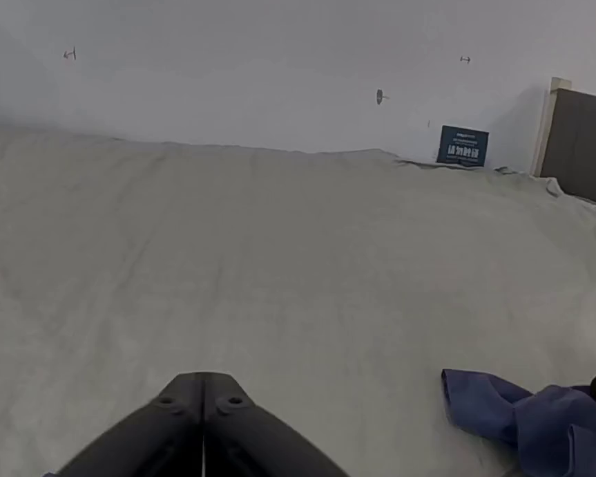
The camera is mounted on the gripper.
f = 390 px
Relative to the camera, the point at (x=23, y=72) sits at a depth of 1000 mm.
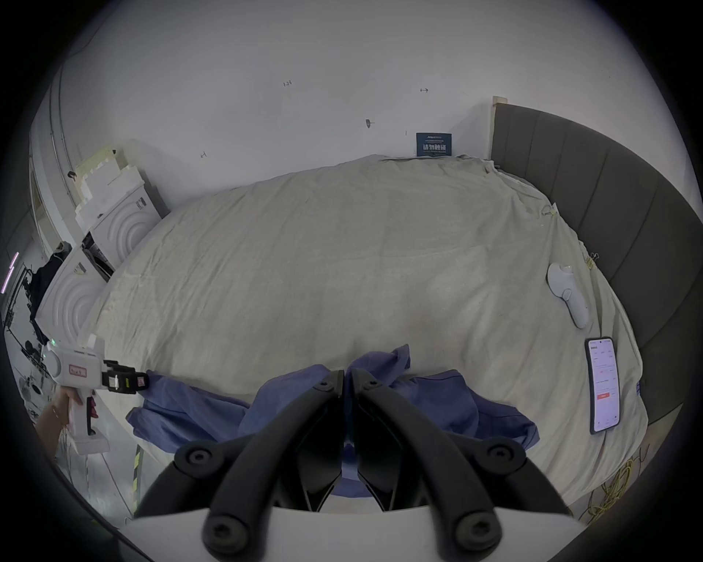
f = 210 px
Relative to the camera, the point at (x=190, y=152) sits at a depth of 866 mm.
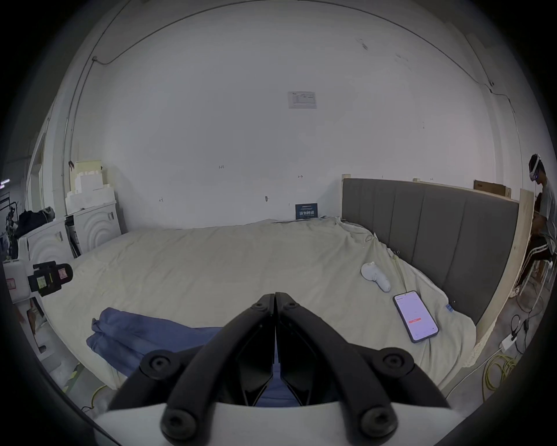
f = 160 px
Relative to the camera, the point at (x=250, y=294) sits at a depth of 459 mm.
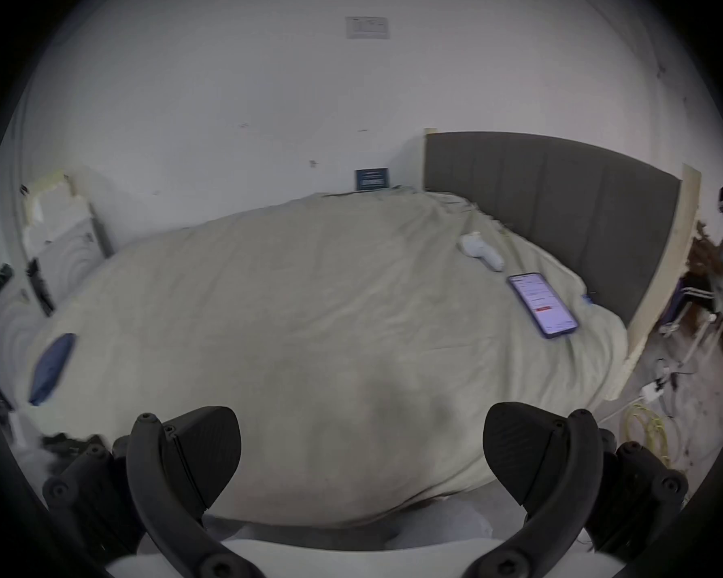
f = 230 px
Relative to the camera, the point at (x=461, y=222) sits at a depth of 609 mm.
